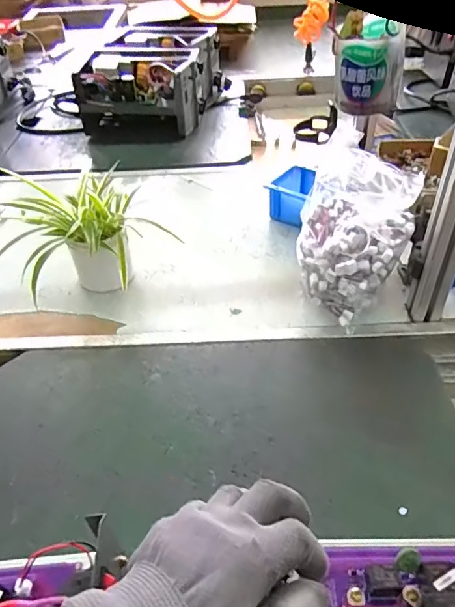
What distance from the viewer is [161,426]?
0.579 meters

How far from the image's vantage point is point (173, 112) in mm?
1157

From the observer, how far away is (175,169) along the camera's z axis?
1050mm

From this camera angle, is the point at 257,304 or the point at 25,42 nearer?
the point at 257,304

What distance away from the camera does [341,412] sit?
0.581 m

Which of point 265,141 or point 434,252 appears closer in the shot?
point 434,252

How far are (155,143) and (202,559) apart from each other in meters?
1.066

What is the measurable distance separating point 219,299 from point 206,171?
1.390 feet

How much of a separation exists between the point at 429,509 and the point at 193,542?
331 millimetres

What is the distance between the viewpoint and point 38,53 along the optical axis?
5.656ft

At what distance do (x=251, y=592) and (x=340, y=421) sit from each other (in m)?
0.357

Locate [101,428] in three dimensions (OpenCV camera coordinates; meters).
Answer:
(-0.153, 0.152, 0.584)

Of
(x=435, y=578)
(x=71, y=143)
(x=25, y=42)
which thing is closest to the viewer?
(x=435, y=578)

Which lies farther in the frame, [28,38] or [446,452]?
[28,38]

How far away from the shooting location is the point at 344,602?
30.8 centimetres

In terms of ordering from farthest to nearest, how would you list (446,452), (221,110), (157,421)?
(221,110) → (157,421) → (446,452)

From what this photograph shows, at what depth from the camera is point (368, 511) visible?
0.494 metres

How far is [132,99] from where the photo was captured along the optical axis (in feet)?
3.773

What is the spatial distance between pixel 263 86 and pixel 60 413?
123.7cm

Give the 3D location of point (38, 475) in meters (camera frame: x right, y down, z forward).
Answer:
(-0.215, 0.194, 0.544)

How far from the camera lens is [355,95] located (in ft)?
1.445

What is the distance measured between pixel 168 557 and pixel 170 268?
1.950ft

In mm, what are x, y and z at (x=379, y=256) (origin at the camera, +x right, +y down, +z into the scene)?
(204, -62, 645)
